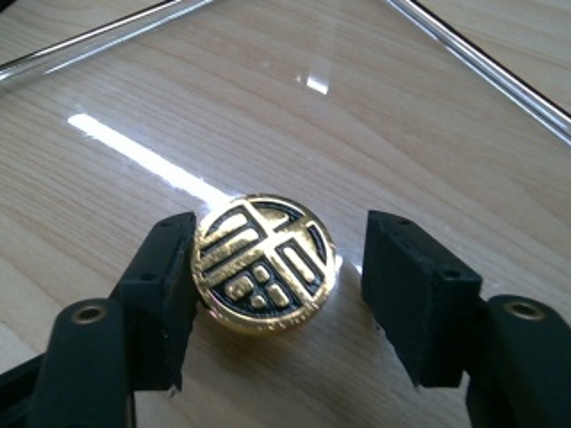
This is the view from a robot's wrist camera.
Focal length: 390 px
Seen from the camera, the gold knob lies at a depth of 85 mm.
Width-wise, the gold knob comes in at 30 mm.
